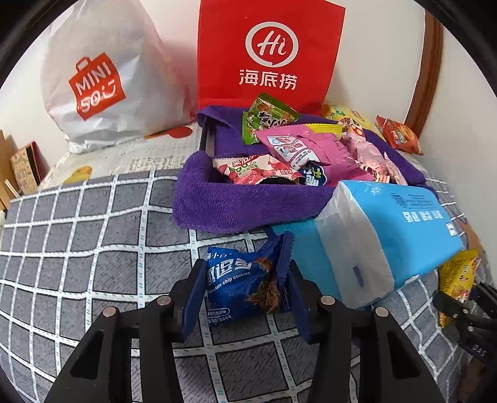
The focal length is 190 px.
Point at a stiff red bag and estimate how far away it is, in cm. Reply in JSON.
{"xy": [270, 52], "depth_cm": 21.4}
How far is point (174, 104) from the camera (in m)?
0.26
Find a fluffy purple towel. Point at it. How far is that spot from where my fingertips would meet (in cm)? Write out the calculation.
Where the fingertips would meet: at (244, 265), depth ~ 13.1 cm
Fluffy purple towel: at (217, 207), depth ~ 13.5 cm
Ahead = object depth - fingertip depth = 13.5 - 13.1 = 0.4 cm
Right of the fingertips ~ -1.9 cm
Down from the fingertips ~ -4.0 cm
Straight-line distance = sqrt(ahead**2 + right**2 + down**2) = sqrt(0.4**2 + (-1.9)**2 + (-4.0)**2) = 4.4 cm
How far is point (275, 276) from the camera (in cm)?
10.8
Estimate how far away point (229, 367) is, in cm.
8.6
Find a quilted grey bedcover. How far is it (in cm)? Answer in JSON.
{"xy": [93, 248], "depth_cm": 12.3}
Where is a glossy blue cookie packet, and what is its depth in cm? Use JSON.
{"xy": [245, 283], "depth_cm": 10.0}
